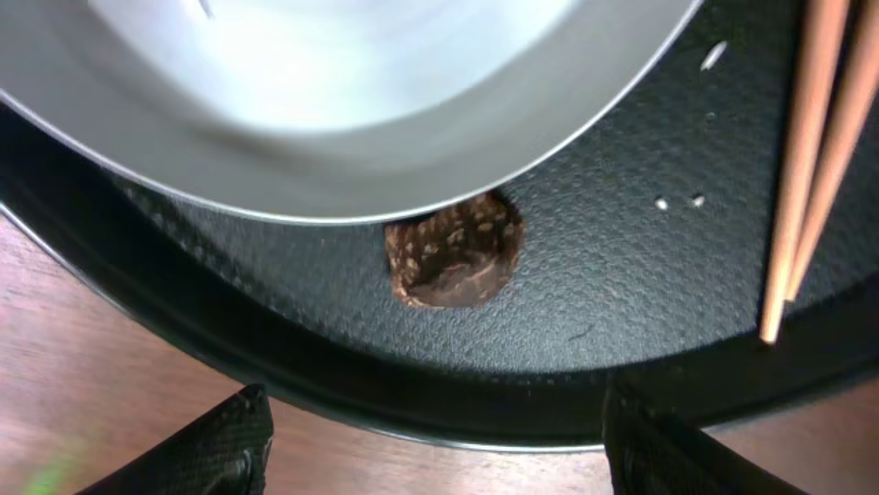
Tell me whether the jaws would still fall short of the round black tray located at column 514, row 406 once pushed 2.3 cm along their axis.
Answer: Yes.
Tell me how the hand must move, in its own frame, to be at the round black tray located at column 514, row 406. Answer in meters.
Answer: Right by 0.028 m, then down by 0.053 m, then forward by 0.052 m.
